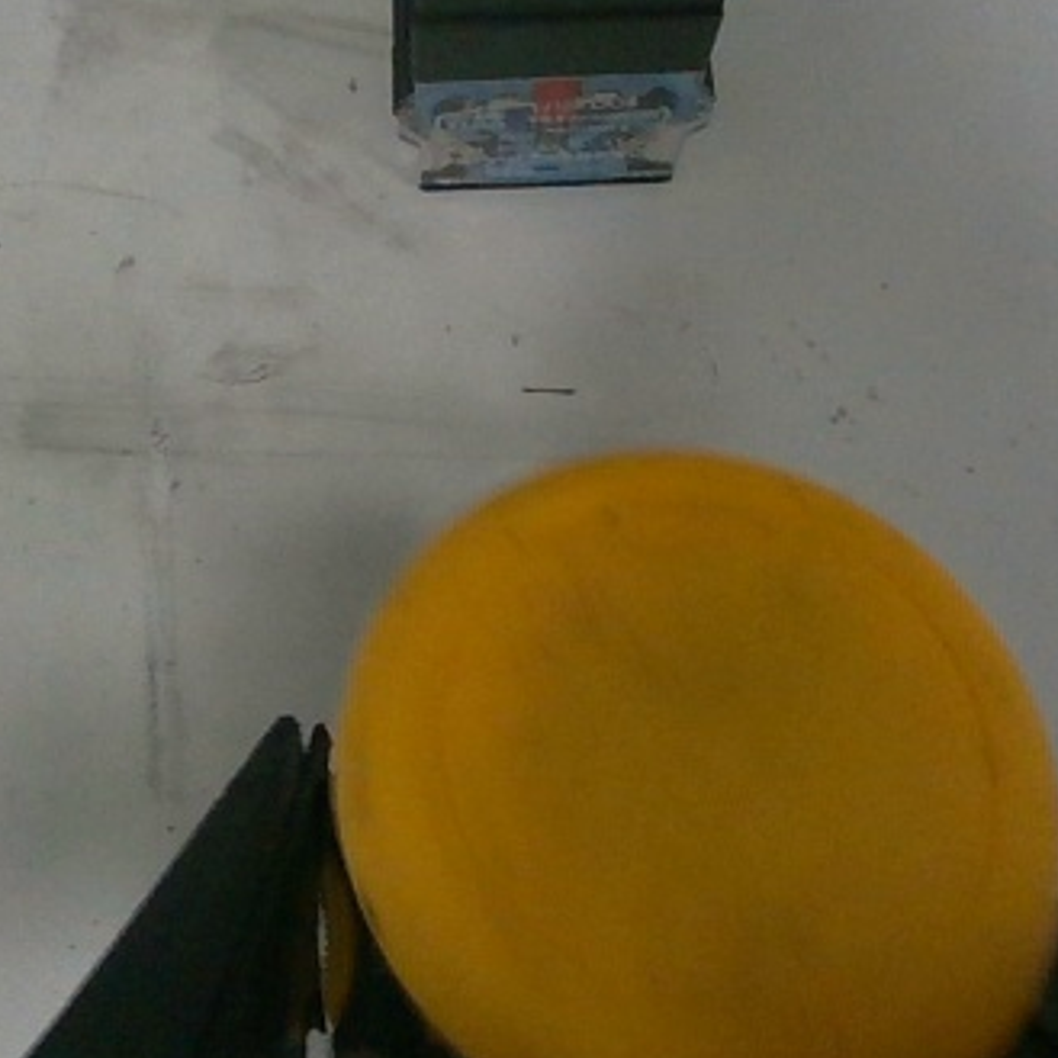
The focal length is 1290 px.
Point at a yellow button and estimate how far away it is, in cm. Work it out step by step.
Pixel: (699, 805)
Edge pixels: (336, 803), (1056, 803)
Span in pixels = 1056 - 336 = 720 px
Actual span ≈ 3.9 cm
Depth = focal length · actual span / span in pixels = 1290 · 3.9 / 720 = 7.0 cm
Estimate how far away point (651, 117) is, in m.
0.146
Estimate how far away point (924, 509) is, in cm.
14.8
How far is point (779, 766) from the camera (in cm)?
6.7
